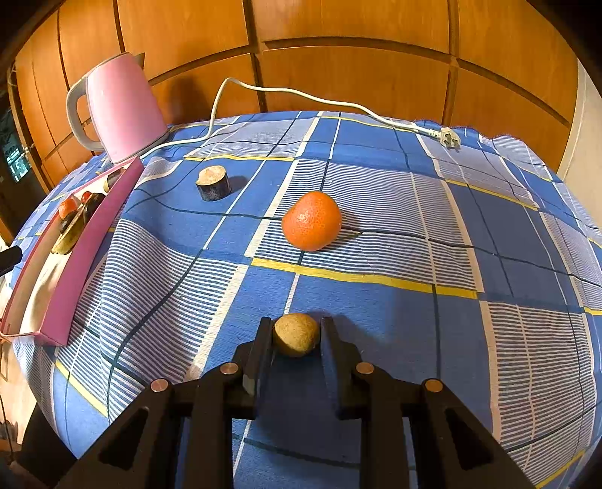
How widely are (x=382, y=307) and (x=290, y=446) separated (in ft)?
0.305

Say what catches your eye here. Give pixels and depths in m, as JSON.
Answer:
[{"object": "cut stub", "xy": [213, 183], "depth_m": 0.200}, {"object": "worktop", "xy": [395, 225], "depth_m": 0.174}, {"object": "small tan fruit", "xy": [296, 334], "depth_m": 0.104}]

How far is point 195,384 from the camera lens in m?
0.071

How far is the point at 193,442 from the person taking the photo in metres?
0.043

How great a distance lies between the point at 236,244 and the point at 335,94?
38.7cm

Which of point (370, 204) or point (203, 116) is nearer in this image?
point (370, 204)

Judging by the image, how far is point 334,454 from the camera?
78 mm

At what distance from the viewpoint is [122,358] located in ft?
0.279

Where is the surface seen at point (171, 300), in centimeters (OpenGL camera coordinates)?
(-8.4, -2.6, -13.9)

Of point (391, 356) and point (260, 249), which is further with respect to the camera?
point (260, 249)

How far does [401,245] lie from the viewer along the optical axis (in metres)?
0.160

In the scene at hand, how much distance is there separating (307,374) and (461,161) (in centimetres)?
33.5

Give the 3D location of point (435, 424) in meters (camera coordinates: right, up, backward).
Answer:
(0.041, -0.048, -0.046)

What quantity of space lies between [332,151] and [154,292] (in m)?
0.244

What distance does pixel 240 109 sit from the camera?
0.424 metres

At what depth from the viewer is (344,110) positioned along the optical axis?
355mm

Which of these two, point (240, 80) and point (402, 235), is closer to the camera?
point (402, 235)

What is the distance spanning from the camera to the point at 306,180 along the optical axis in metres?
0.223
